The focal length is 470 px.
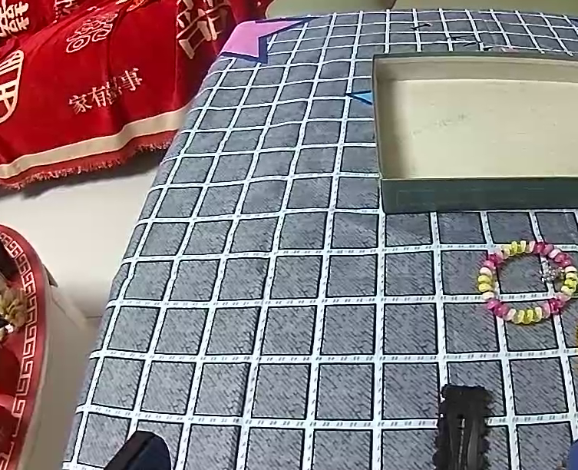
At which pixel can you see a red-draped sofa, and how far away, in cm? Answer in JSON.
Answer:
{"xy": [53, 28], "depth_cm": 130.8}

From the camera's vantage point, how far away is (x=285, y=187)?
404 mm

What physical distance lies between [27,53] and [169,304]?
1.306m

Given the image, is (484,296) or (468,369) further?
(484,296)

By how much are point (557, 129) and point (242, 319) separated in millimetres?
337

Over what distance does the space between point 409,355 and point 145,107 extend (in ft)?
3.798

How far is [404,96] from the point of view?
0.466 metres

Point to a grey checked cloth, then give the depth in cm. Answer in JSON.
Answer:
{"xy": [283, 312], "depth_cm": 31.8}

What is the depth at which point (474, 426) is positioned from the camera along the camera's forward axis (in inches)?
9.23

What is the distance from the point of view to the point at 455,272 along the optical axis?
0.310 meters

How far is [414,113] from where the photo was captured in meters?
0.441

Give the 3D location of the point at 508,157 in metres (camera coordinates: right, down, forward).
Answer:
(0.187, -0.072, 0.377)

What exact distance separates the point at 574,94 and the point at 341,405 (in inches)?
16.36

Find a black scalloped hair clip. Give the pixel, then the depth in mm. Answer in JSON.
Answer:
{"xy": [463, 450], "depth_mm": 227}

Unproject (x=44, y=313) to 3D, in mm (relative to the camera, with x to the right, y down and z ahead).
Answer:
(-379, 106, 654)

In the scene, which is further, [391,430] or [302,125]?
[302,125]

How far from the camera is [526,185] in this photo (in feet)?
1.045

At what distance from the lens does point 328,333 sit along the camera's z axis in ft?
0.985

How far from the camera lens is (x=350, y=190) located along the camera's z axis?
0.387m
